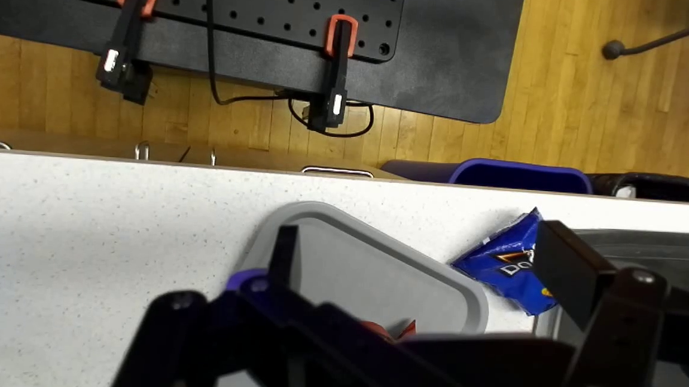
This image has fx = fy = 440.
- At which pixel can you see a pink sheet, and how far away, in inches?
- This photo doesn't show any pink sheet.
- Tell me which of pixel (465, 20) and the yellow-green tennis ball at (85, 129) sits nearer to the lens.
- I can't tell, because I don't see any yellow-green tennis ball.
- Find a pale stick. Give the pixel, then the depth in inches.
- I don't see a pale stick.
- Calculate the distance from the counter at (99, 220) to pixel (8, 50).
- approx. 38.9 inches
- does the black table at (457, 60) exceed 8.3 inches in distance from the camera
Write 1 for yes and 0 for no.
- 1
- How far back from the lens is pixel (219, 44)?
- approx. 16.7 inches
